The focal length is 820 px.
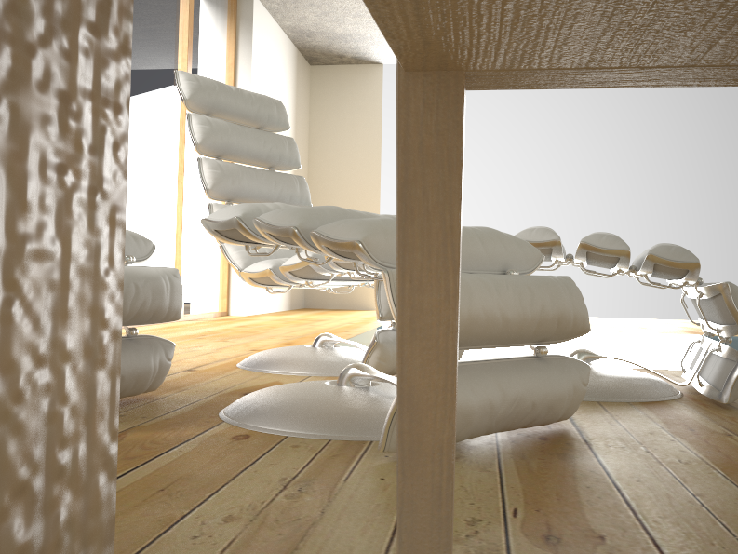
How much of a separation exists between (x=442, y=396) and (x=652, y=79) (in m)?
0.20

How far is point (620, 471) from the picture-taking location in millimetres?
1286

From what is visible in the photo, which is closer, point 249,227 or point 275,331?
point 249,227

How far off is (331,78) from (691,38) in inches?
319

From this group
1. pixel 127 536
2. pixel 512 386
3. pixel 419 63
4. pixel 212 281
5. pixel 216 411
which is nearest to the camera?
pixel 419 63

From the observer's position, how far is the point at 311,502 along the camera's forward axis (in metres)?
1.05

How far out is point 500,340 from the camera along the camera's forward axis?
4.81 ft

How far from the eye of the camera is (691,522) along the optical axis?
102 cm

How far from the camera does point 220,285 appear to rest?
19.8 feet

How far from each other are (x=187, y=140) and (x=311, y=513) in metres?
4.51

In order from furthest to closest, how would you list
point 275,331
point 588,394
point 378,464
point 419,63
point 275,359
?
point 275,331 > point 275,359 > point 588,394 > point 378,464 > point 419,63

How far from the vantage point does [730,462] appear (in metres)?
1.38

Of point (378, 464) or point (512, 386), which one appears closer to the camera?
point (378, 464)

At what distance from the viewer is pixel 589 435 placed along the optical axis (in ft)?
5.22

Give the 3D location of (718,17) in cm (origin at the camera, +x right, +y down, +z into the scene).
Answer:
(14, -10, 33)

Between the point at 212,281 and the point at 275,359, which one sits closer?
the point at 275,359

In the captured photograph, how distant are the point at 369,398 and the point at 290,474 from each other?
423 mm

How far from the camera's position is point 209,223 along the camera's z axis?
1621 mm

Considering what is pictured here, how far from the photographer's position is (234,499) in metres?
1.05

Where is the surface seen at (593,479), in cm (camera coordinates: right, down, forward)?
(32, 29, 123)

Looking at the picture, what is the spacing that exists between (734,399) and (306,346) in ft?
4.10

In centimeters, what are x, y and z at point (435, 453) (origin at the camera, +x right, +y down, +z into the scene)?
(3, 9, 44)

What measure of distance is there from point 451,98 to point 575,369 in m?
1.29
